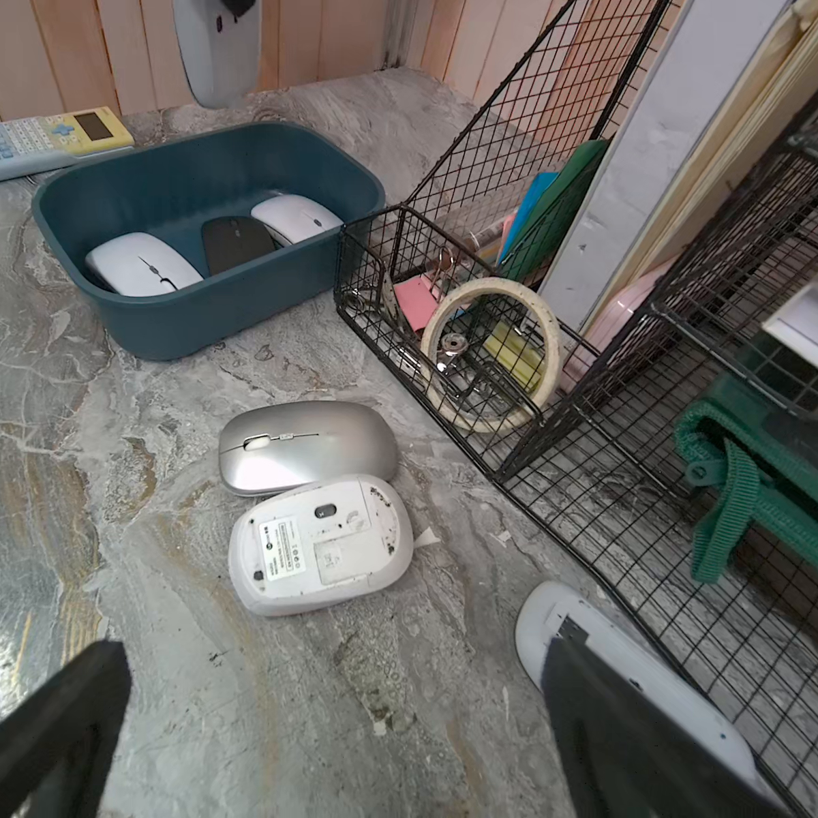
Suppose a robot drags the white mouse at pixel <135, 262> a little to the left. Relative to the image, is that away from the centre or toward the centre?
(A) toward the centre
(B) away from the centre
B
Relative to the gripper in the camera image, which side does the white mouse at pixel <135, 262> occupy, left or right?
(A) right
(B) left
B
